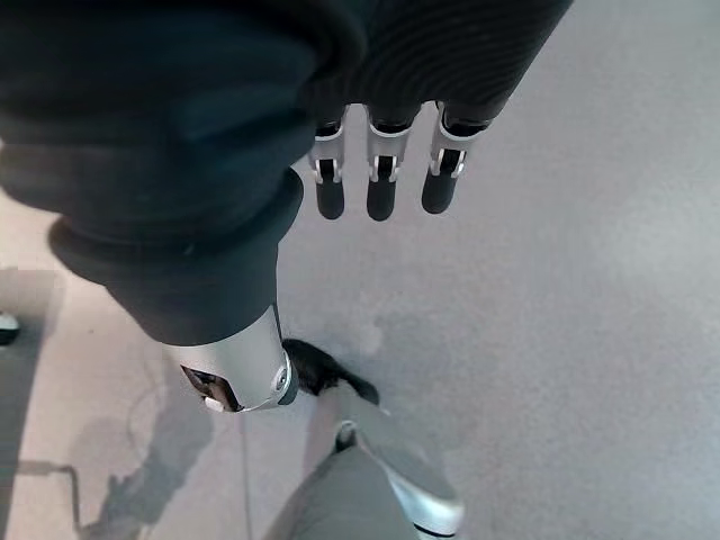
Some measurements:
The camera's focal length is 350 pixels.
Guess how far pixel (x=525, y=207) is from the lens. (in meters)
About 0.626 m
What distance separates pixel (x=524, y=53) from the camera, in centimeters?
About 7.7 cm
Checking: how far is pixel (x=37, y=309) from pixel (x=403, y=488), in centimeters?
About 76.4 cm
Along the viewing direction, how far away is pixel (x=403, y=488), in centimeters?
About 29.2 cm
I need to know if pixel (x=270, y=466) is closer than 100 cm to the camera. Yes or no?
Yes
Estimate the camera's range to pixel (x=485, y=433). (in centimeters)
About 56.2 cm
